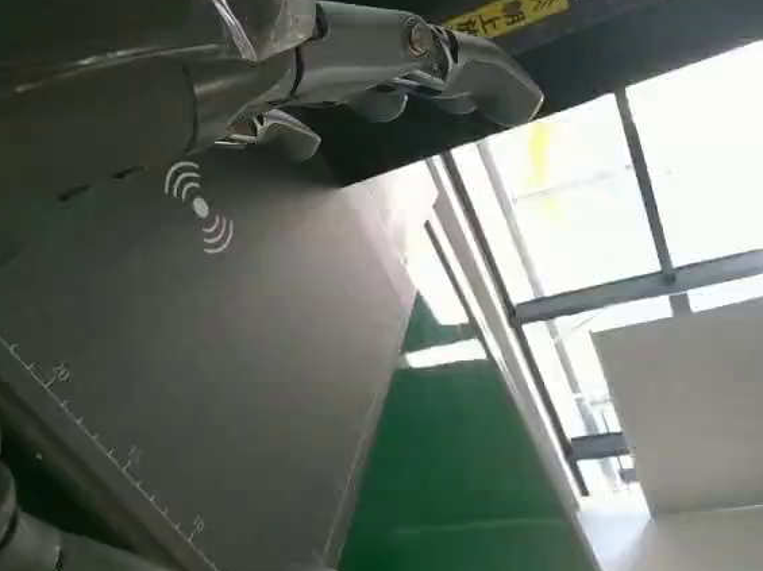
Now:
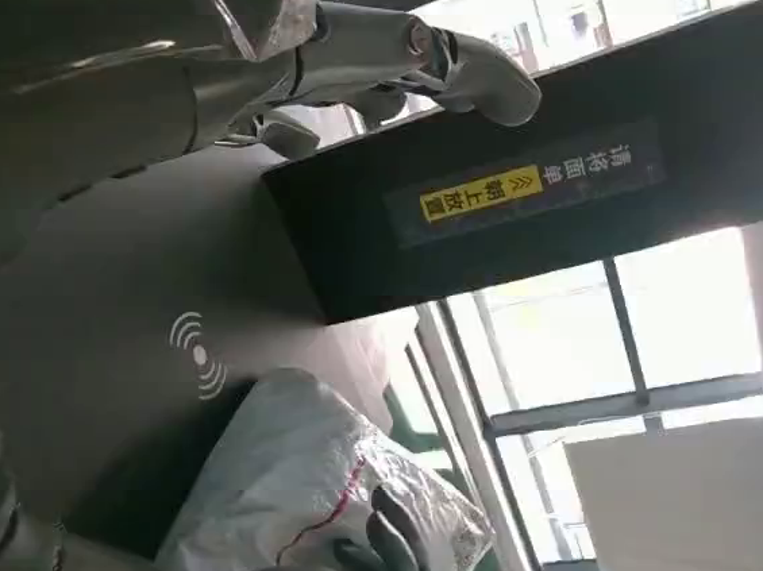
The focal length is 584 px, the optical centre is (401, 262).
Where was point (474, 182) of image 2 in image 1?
[491, 5]
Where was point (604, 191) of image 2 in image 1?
[637, 0]
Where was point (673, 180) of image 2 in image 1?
out of view
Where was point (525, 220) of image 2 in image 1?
[549, 46]
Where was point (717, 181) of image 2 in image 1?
out of view
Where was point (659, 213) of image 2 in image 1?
[703, 22]
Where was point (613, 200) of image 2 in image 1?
[650, 11]
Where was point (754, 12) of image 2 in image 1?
out of view
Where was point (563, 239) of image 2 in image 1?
[592, 64]
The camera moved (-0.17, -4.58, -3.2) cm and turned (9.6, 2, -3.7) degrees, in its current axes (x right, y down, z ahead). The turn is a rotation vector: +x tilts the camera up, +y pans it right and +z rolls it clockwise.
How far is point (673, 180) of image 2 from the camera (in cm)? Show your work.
In image 1: out of view, so can't triangulate
Depth ≈ 45.5 cm
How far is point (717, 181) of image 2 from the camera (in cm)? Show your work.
In image 1: out of view, so can't triangulate
Depth ≈ 44.7 cm
